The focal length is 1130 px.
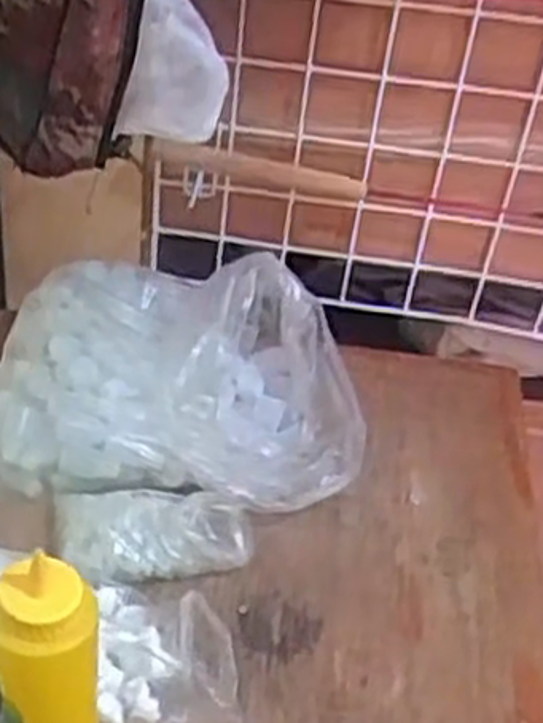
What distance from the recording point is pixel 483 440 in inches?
37.01

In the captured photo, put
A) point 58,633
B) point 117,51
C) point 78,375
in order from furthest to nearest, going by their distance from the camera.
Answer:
point 78,375, point 117,51, point 58,633

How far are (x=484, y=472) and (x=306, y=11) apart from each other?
371 mm

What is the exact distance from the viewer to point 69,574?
1.829 ft

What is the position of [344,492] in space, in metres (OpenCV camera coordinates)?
(0.055, 0.101, 0.867)

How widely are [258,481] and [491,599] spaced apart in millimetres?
185

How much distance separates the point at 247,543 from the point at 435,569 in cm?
13.7

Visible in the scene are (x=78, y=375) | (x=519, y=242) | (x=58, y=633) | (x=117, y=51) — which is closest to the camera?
(x=58, y=633)

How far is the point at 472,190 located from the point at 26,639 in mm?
576

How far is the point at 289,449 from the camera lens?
857 millimetres

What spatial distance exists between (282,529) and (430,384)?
8.64 inches

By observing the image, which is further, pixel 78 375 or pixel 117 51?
pixel 78 375

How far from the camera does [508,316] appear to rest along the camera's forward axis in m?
1.066

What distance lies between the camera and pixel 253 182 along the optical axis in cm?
98.3

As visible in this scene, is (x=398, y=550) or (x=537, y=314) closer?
(x=398, y=550)

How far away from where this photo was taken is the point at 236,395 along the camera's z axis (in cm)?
88.9

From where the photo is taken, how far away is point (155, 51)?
0.758 meters

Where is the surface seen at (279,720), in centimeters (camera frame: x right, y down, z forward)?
(0.6, 22.9, 70.3)

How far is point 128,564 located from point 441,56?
1.444 ft

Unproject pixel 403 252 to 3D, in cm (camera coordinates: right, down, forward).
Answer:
(11.2, -9.1, 101.6)

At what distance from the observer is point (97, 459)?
815 millimetres

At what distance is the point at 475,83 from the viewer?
90.5 centimetres
